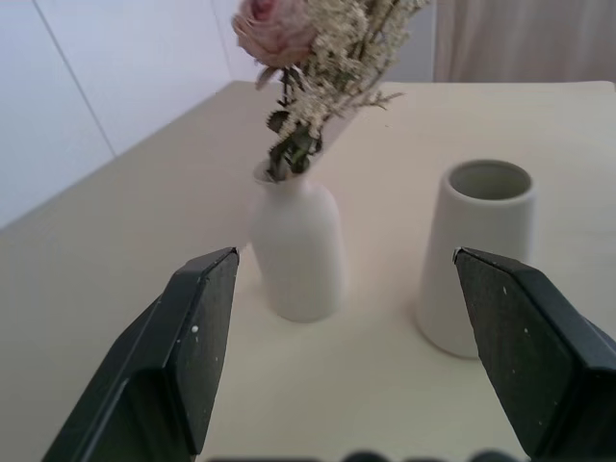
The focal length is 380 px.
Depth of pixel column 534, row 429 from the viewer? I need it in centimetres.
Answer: Around 7.0 centimetres.
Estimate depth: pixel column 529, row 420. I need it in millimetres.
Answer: Around 71 millimetres.
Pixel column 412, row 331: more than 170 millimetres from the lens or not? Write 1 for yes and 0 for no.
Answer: 1
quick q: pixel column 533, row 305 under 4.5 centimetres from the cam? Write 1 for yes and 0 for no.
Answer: 0
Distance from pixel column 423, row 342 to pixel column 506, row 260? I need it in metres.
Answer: Around 0.250 metres.
